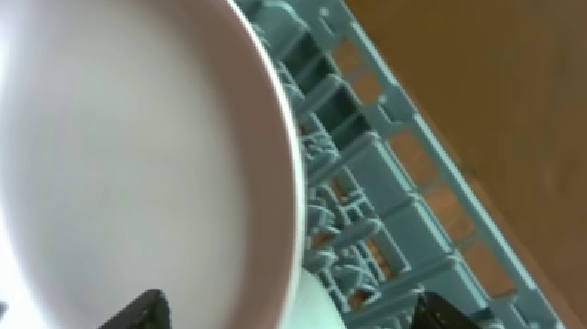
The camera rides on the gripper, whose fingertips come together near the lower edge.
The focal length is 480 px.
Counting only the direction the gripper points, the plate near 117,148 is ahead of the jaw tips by 99 millimetres.
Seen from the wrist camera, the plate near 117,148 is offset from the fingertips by 68 millimetres left.
